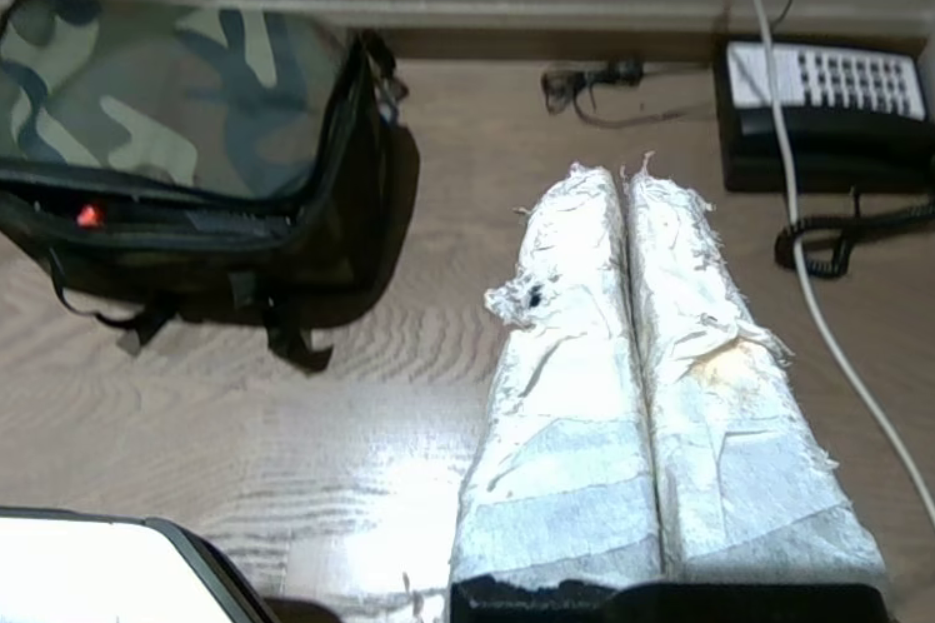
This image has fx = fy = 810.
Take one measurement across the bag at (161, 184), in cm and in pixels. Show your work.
True span ~ 31.4 cm
Endpoints: (139, 346), (186, 5)
Span in the image = sqrt((186 - 139)**2 + (346 - 5)**2) = 344 px
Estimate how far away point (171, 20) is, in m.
0.684
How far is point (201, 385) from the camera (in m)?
0.735
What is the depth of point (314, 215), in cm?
63.8
